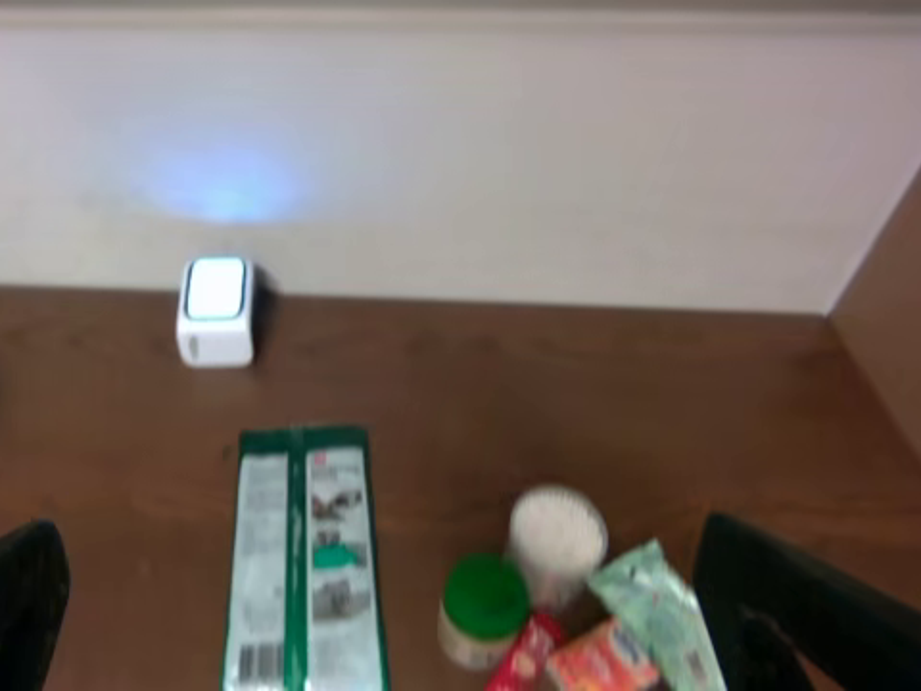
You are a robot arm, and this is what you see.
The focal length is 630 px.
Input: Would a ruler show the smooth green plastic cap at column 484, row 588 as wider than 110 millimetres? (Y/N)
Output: N.
